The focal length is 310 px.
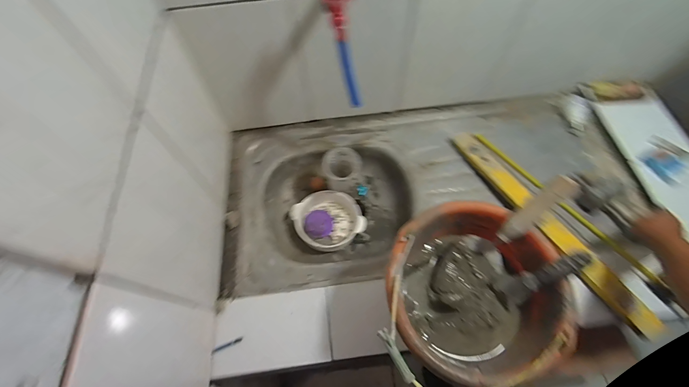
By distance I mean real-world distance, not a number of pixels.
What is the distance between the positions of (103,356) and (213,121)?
0.511 meters

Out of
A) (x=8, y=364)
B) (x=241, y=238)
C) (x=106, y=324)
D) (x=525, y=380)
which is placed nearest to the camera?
(x=8, y=364)

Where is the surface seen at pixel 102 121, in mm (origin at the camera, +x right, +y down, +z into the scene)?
(-313, -94, 398)

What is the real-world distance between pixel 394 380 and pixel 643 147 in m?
1.091

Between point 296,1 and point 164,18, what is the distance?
0.822ft

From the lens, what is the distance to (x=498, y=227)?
1.866ft

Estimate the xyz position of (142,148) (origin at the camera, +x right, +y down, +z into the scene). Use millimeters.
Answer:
(-311, -70, 476)

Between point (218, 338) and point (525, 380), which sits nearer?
point (525, 380)

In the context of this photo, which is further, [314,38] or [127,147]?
[314,38]

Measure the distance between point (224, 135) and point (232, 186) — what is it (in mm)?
134

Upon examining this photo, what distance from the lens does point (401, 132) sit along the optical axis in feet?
2.984

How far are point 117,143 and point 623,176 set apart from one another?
110.9 centimetres

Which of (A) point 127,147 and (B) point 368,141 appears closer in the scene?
(A) point 127,147

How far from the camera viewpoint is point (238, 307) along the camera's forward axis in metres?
0.660

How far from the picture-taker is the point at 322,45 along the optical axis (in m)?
0.699

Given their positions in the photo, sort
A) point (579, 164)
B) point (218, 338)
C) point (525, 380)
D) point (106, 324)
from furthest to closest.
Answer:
point (579, 164) → point (218, 338) → point (106, 324) → point (525, 380)

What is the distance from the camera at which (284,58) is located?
0.733 m

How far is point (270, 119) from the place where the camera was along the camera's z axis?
0.876 m

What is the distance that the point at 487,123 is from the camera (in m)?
0.928

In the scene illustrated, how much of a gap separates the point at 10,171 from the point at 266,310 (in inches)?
19.05

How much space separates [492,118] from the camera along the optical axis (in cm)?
91.9

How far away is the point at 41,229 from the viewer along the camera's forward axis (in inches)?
11.54

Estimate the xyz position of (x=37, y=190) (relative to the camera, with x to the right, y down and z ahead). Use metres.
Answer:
(-0.295, -0.003, 0.296)
